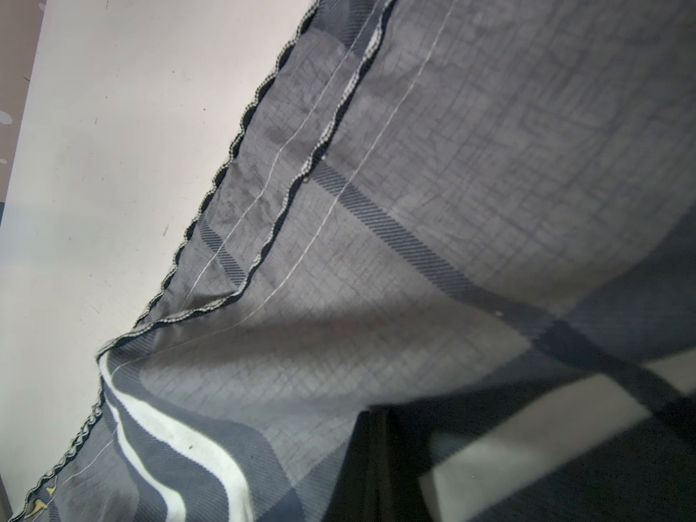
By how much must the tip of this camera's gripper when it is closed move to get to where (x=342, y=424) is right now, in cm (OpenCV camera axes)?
(-0.9, 0.2, 0.5)

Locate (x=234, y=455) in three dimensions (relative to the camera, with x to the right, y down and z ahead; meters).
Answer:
(-0.048, 0.078, 0.130)

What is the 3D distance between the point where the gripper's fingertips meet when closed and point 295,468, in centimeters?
3.9

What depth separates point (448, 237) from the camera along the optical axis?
0.269ft

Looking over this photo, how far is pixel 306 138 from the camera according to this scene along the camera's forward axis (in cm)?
11.3

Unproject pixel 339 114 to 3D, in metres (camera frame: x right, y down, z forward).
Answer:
(-0.002, -0.048, 0.104)

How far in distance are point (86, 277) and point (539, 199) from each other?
0.314m

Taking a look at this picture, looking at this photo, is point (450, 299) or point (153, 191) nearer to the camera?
point (450, 299)

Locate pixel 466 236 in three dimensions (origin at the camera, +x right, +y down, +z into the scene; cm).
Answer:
(3.4, -0.6, 7.9)

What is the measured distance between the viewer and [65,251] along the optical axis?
0.282 meters

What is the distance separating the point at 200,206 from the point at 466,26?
14.3 centimetres

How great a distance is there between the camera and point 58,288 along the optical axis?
285mm

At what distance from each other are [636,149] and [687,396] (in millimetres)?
52

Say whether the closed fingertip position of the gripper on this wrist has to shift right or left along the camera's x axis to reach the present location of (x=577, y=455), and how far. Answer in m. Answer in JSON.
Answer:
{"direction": "right", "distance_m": 0.048}

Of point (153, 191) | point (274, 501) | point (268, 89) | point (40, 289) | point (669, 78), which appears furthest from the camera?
point (40, 289)

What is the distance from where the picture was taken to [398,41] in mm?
91

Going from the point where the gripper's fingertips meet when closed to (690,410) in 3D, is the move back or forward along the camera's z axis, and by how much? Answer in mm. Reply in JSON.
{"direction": "back", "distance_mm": 37}

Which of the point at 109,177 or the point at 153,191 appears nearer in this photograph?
the point at 153,191

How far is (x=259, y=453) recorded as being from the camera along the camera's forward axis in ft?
0.401

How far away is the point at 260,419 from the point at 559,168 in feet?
0.424

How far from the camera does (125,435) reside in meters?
0.173

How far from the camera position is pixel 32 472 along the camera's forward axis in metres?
0.284

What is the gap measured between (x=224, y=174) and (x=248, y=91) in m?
0.040

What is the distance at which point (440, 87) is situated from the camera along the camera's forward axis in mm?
83

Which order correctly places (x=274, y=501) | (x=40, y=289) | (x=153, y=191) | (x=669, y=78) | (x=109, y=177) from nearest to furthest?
(x=669, y=78), (x=274, y=501), (x=153, y=191), (x=109, y=177), (x=40, y=289)

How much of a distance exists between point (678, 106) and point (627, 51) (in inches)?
0.63

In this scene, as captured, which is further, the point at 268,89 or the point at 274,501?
the point at 268,89
